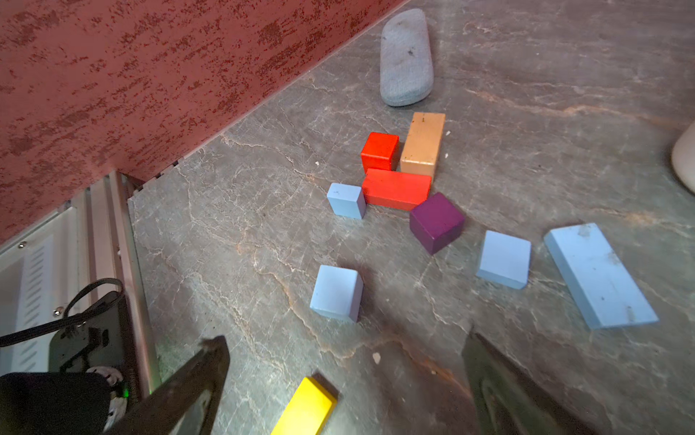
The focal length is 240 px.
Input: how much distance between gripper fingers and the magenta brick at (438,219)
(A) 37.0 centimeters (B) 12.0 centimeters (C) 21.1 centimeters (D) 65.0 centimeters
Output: (B) 12.0 centimeters
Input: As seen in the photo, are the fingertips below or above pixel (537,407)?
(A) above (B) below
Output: (A) above
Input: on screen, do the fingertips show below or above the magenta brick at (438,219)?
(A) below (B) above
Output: (A) below
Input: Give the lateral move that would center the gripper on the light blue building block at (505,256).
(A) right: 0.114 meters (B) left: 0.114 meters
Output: (A) right: 0.114 meters
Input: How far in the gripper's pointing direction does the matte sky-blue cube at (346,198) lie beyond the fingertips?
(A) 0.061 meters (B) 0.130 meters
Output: (B) 0.130 meters
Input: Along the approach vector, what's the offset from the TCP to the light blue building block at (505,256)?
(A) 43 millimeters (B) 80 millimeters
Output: (B) 80 millimeters
